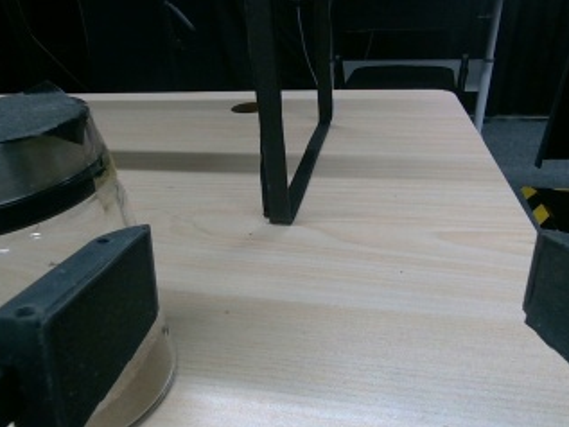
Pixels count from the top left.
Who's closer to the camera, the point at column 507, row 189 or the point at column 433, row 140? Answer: the point at column 507, row 189
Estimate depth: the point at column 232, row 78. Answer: 2.351 meters
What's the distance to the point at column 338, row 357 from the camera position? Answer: 0.158 meters
